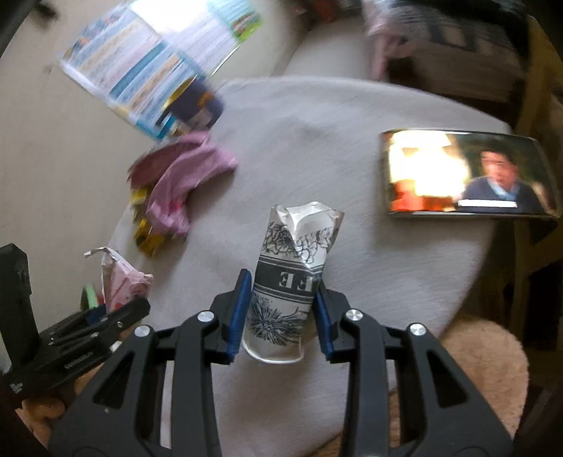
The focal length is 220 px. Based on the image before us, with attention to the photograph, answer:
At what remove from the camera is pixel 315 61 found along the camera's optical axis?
1.128m

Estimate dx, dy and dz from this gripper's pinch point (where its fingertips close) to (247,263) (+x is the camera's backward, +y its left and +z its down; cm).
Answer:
(-4.5, 2.9, -0.1)

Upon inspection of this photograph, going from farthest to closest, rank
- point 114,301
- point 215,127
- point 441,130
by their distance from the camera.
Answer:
point 215,127
point 114,301
point 441,130

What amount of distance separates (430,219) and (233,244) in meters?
0.160

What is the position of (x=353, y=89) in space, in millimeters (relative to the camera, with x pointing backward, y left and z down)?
(-196, -79, -144)

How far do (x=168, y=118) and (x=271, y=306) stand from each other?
81.7cm

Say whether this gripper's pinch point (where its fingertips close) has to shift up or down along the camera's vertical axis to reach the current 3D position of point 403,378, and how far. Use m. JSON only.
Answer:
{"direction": "down", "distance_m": 0.019}

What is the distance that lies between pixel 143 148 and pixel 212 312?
0.737 metres

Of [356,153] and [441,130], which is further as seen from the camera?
[356,153]

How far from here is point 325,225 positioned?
102 mm

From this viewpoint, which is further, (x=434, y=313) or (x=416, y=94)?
(x=416, y=94)

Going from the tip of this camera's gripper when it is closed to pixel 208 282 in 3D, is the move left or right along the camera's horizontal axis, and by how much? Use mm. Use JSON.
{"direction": "left", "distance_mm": 69}

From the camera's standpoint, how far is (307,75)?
1084mm

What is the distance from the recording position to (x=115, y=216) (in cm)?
53.9

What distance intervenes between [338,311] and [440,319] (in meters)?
0.070

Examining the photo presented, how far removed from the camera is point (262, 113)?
0.260m

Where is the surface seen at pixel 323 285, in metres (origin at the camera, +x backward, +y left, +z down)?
(-0.101, -0.021, 0.032)

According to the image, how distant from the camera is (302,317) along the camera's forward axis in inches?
3.64

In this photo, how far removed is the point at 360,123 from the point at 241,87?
0.275m

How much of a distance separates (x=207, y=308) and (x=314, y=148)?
17.5cm

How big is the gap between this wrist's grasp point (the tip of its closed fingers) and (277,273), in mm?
35

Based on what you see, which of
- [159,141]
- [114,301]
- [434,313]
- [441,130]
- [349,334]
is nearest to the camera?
[349,334]

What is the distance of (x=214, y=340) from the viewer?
0.068 m

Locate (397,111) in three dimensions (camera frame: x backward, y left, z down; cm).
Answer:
(-15.7, -10.6, -9.9)

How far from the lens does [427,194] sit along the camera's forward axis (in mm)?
112

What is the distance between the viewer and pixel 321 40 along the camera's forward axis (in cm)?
124.2

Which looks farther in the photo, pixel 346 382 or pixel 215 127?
pixel 215 127
